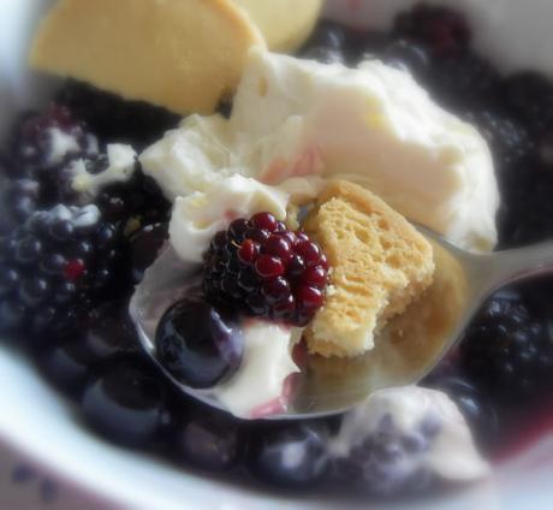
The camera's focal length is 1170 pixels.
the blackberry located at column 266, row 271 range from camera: 0.18 metres
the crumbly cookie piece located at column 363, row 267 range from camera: 0.20 metres
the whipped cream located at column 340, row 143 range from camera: 0.21 metres
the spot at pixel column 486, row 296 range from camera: 0.21 metres
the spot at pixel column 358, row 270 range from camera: 0.20 metres
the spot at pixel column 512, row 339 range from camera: 0.21 metres
